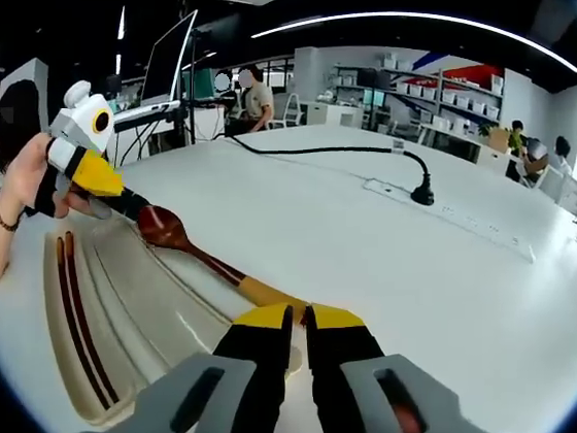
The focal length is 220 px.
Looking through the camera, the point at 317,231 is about 212 millimeters away.
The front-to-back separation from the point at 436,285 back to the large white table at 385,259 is 32 millimeters.
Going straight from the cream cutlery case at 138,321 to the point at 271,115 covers 2449 millimeters.
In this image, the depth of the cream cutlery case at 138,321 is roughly 111 millimeters.
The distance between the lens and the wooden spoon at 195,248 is 169 millimeters.
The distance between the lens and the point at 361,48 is 3992 millimeters.
